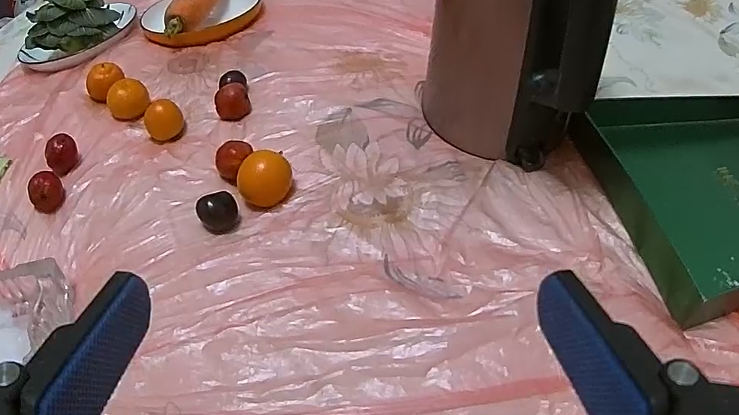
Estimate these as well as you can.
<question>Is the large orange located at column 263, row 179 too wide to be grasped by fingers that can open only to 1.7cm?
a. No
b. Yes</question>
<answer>b</answer>
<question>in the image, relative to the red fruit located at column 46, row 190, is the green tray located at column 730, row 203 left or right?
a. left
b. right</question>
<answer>b</answer>
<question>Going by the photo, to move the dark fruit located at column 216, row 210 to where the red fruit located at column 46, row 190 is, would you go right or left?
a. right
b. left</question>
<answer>b</answer>
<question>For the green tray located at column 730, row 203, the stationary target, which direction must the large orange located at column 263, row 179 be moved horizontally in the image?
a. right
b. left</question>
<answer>a</answer>
